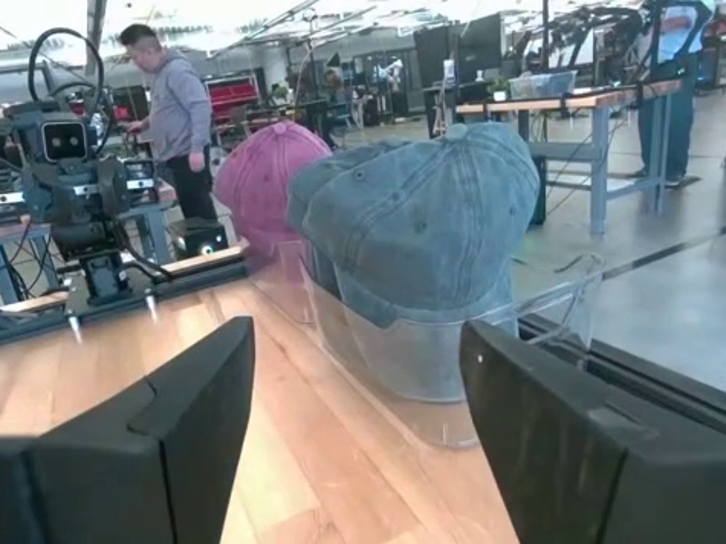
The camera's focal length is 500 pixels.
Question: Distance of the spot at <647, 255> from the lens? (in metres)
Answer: 2.90

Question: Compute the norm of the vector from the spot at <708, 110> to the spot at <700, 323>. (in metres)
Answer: 3.04

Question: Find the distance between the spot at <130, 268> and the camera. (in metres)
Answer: 0.74

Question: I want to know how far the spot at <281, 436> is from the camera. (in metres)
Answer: 0.39

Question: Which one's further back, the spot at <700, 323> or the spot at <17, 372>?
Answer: spot at <700, 323>

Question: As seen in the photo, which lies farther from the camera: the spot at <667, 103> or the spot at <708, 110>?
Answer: spot at <708, 110>

